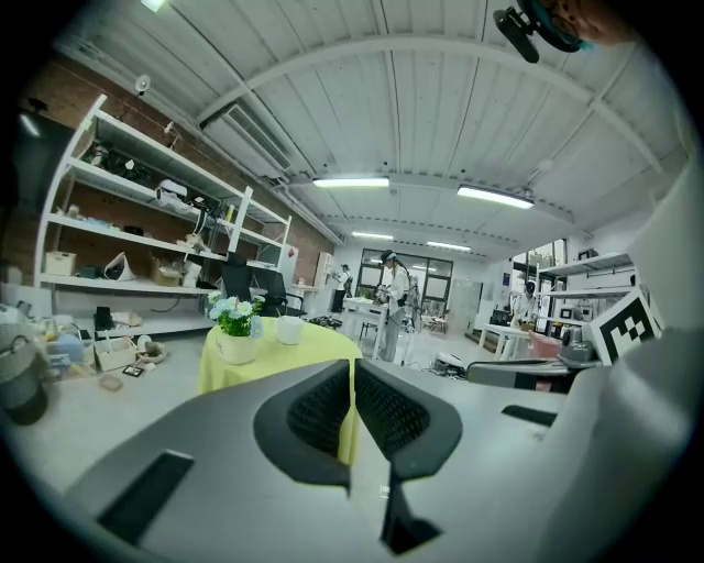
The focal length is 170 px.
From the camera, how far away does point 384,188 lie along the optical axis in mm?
3353

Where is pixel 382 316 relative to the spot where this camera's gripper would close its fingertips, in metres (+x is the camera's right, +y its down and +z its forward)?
(0.463, 0.519, 2.367)

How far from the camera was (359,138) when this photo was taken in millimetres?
2103

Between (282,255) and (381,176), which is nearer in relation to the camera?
(381,176)

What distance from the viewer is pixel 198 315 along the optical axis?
2077mm

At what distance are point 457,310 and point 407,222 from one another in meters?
3.786

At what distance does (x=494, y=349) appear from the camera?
3.720 meters

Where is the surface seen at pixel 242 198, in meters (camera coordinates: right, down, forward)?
(-1.594, -1.179, 2.058)

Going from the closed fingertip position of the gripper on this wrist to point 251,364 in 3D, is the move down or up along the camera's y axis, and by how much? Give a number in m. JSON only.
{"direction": "down", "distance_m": 0.217}

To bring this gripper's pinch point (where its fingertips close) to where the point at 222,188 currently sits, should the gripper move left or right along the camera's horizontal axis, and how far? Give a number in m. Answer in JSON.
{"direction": "left", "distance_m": 1.801}

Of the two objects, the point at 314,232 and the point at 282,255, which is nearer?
the point at 282,255

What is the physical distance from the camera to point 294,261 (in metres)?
3.693

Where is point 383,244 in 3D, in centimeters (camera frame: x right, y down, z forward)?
(123.0, -130.7, 626.1)

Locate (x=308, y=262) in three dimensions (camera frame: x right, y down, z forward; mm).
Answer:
(-1483, -570, 5671)

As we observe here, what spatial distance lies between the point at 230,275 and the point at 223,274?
0.114 meters

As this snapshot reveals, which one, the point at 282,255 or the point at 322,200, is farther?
the point at 322,200

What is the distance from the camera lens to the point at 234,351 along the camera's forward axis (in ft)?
1.350

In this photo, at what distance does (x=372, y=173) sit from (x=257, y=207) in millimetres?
2194

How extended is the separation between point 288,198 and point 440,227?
4314 millimetres

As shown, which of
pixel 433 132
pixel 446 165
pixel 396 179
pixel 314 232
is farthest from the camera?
pixel 314 232

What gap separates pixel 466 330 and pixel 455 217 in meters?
4.297

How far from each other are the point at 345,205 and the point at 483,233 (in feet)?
13.907

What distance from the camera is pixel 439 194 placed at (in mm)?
3065

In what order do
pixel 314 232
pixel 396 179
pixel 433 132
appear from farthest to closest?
pixel 314 232
pixel 396 179
pixel 433 132

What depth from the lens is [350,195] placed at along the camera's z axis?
3900mm

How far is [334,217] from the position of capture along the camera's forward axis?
541.2 centimetres

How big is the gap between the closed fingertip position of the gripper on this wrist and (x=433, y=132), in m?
2.821
